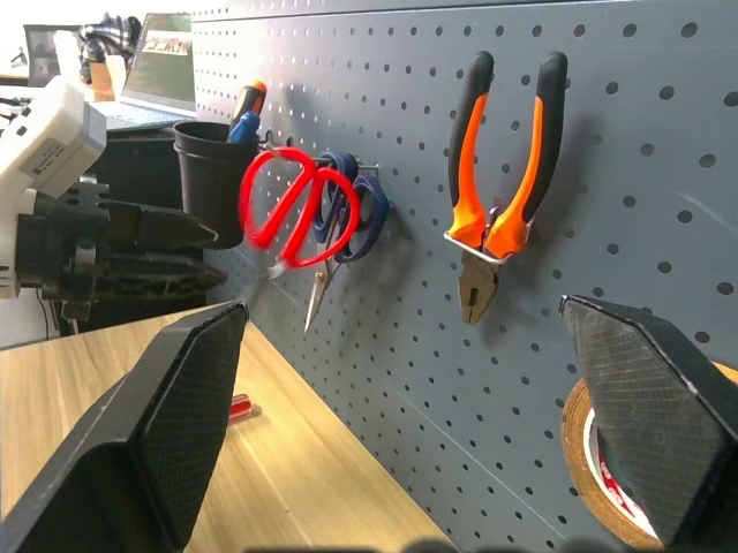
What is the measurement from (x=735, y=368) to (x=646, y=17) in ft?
0.522

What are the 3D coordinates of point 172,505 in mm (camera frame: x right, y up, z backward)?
(-29, -35, -68)

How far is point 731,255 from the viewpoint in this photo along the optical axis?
19.1cm

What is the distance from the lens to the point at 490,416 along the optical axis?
32.7cm

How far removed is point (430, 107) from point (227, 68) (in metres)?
0.373

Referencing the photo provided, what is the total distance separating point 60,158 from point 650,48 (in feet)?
0.925

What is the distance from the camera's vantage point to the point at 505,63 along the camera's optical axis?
0.253 metres

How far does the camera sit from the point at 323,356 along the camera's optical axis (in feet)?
1.667

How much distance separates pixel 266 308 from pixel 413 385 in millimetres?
288

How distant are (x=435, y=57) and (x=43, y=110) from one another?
226mm

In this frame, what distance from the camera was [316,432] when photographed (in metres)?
0.468

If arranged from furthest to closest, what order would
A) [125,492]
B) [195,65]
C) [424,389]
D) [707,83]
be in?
[195,65] → [424,389] → [707,83] → [125,492]

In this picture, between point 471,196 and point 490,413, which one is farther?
point 490,413

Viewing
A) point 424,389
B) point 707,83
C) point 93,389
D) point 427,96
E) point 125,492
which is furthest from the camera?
point 93,389

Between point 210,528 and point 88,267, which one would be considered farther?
point 210,528

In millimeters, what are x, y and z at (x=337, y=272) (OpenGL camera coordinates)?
(-26, 5, -445)

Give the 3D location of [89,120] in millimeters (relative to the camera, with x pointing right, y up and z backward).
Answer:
(-139, 80, -226)

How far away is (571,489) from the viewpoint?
11.21 inches

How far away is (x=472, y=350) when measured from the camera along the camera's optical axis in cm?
32.5

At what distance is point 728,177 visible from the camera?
186 mm

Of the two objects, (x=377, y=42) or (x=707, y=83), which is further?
(x=377, y=42)

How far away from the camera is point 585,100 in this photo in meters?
0.222

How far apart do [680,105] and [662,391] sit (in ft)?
0.578
